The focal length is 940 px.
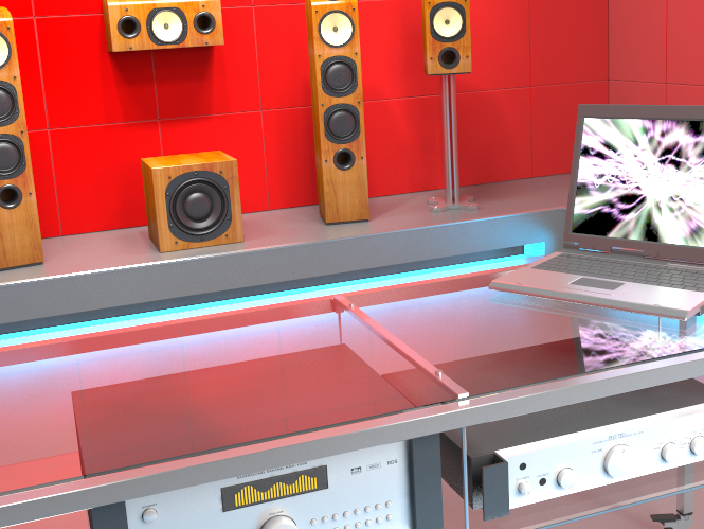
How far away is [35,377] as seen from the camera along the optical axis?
1329 millimetres

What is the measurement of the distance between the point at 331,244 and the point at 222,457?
115 inches

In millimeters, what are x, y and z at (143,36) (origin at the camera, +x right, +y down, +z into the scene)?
(-916, -1000, 4090)

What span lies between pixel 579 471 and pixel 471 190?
3681 millimetres

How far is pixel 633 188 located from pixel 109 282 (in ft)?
8.25

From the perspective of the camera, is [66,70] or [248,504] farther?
[66,70]

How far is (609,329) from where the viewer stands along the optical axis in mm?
1382

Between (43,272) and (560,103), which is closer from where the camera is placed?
(43,272)

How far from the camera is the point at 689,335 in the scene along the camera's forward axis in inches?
52.6

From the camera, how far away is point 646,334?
1350mm

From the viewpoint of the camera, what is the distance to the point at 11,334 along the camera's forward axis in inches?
150

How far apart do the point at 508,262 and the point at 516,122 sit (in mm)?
3422

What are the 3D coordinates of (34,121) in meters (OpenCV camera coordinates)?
(-1.44, -0.65, 4.24)

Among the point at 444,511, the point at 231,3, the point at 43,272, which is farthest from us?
the point at 231,3

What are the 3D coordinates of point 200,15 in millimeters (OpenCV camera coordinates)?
(-676, -1111, 4149)

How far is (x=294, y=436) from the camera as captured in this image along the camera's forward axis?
1.13 m

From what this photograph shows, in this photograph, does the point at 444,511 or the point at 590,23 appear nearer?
the point at 444,511

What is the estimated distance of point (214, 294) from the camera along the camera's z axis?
4.09 m

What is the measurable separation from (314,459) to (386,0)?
3876 millimetres

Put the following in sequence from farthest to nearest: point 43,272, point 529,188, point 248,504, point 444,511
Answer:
point 529,188 > point 43,272 > point 444,511 > point 248,504

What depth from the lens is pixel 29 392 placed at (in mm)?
1275

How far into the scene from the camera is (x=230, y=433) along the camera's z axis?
43.8 inches

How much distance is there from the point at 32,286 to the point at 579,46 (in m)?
3.15
